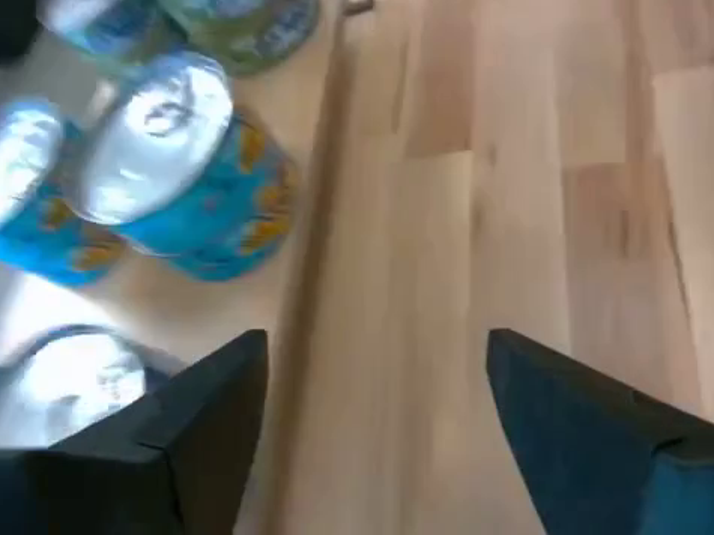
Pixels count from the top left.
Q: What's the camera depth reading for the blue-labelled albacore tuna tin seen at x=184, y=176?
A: approximately 18.4 cm
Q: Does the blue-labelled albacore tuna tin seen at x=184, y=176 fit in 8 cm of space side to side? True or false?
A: false
